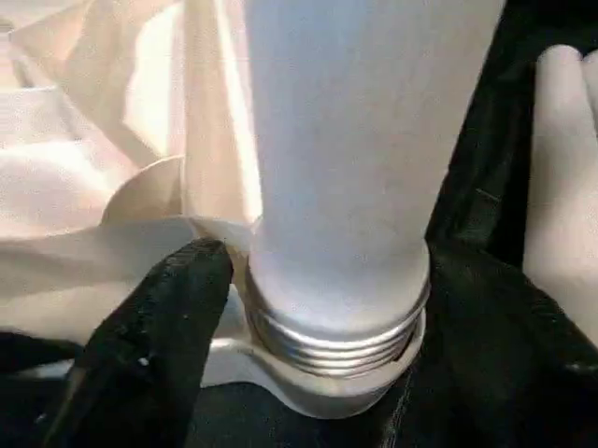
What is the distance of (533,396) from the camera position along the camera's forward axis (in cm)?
6.4

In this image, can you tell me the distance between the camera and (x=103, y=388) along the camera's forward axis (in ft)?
0.197

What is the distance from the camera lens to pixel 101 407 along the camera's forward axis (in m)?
0.060

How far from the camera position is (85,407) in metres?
0.058

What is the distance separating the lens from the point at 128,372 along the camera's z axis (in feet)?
0.209

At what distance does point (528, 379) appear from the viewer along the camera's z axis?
6.5 cm

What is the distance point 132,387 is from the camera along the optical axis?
6.5 cm

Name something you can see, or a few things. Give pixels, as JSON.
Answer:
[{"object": "round corner socket", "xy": [336, 397]}]
